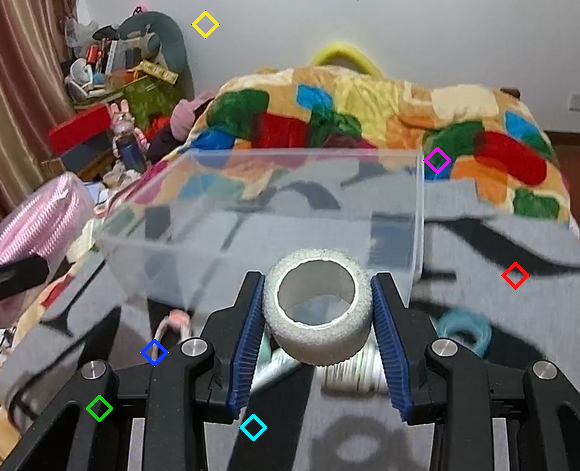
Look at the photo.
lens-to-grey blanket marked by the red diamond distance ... 9.5 in
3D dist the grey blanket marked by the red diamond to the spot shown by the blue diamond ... 11.8 in
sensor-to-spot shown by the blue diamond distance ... 9.7 in
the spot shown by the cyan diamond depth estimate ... 7.5 in
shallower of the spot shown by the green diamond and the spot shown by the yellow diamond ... the spot shown by the green diamond
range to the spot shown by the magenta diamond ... 26.4 in
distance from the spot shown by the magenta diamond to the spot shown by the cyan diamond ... 25.6 in
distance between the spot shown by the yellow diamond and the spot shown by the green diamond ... 78.5 in
